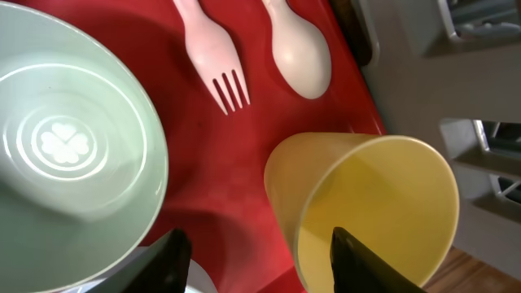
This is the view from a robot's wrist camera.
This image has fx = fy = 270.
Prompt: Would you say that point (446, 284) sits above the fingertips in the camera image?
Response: no

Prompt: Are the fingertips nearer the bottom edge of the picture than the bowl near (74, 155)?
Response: yes

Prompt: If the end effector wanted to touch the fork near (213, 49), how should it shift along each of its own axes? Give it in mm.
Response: left: 26 mm, up: 57 mm and forward: 85 mm

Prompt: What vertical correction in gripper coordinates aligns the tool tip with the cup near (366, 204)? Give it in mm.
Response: down: 23 mm

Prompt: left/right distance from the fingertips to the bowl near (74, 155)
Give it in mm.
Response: left: 104 mm

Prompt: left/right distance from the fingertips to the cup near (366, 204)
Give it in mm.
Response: right: 61 mm

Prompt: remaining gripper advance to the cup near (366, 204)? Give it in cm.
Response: 5.0 cm

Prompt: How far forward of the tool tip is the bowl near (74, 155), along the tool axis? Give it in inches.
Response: 2.3 in

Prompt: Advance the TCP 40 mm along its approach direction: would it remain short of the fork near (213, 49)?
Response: yes

